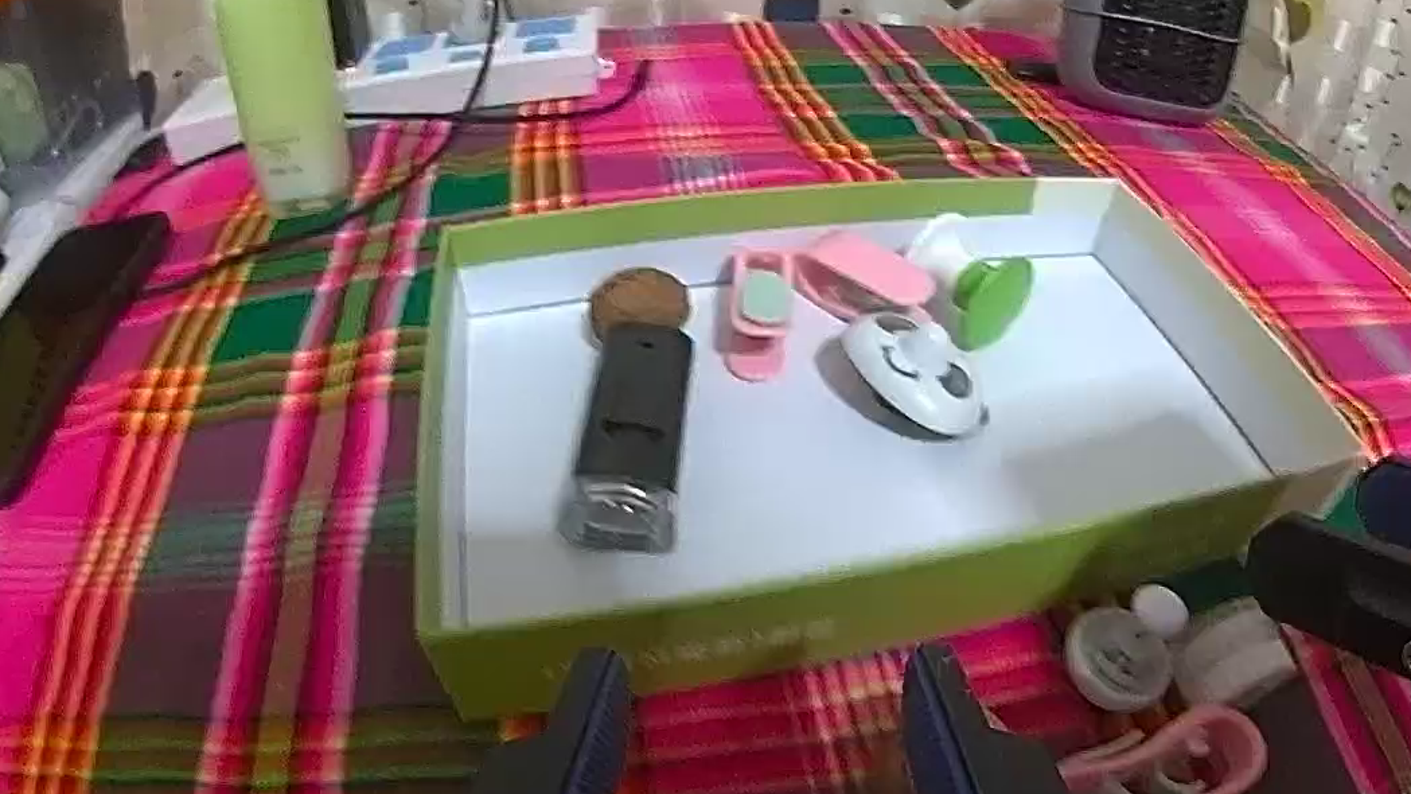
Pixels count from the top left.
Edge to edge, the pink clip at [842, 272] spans 0.026 metres.
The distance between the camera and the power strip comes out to 0.379 metres.
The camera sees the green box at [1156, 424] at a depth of 0.240 metres.
